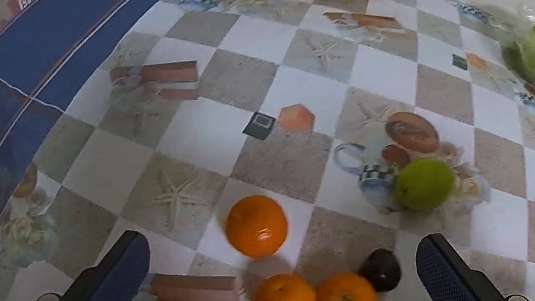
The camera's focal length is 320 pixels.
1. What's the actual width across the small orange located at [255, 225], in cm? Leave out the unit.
3.8
